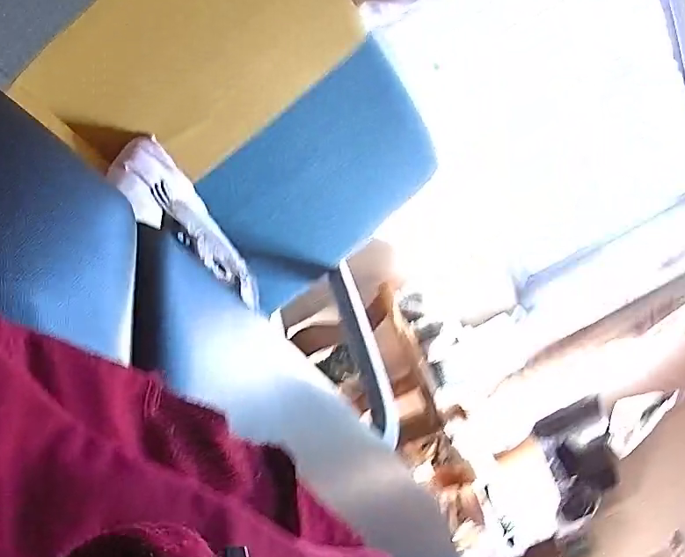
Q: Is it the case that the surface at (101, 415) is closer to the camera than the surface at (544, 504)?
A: Yes.
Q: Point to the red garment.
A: (34, 454)
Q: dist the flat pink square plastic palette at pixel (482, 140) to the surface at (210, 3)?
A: Flat pink square plastic palette not visible.
